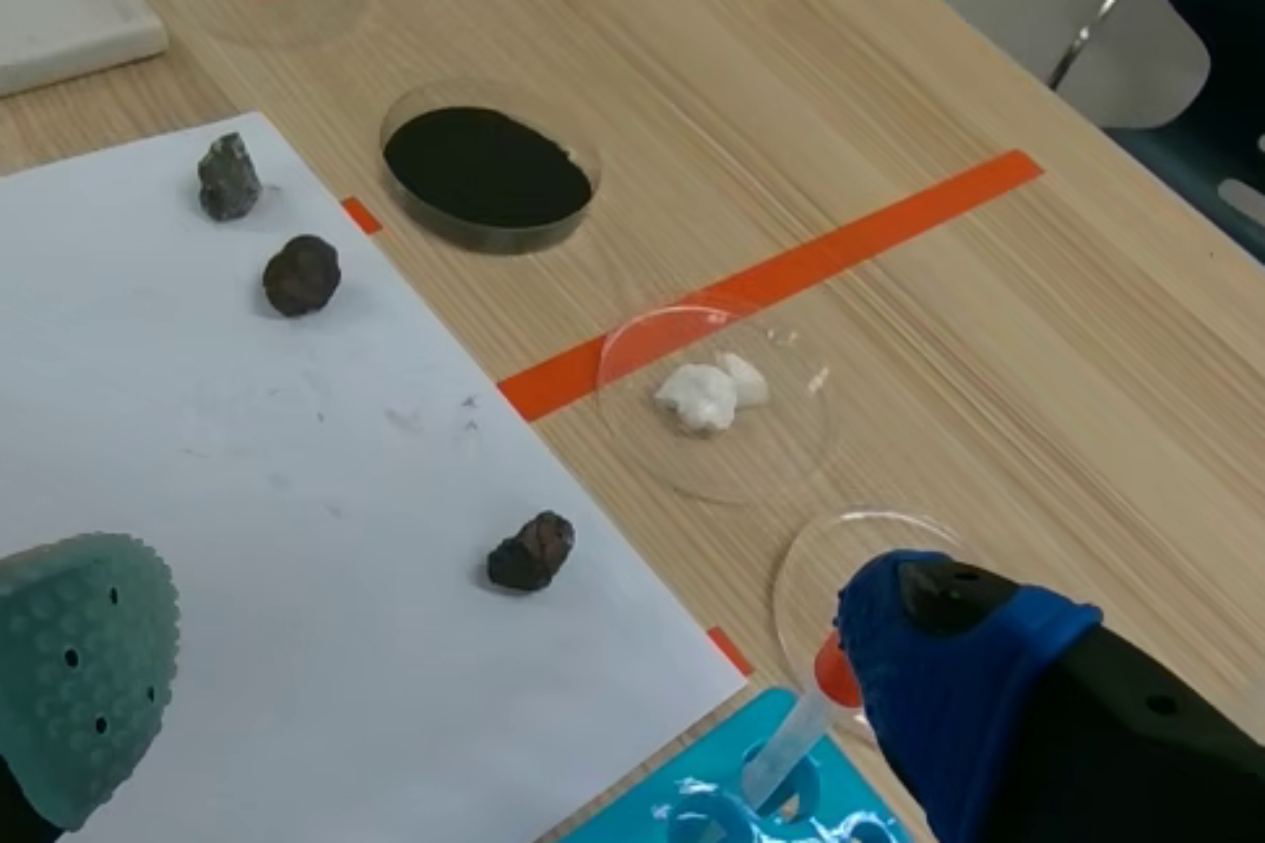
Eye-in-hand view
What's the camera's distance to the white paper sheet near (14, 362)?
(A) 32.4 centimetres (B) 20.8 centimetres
A
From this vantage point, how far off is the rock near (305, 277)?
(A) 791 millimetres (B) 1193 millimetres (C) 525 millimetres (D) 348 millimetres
D
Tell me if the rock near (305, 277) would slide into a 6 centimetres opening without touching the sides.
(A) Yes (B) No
A
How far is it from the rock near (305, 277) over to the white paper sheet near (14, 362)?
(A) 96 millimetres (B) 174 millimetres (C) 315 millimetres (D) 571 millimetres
A
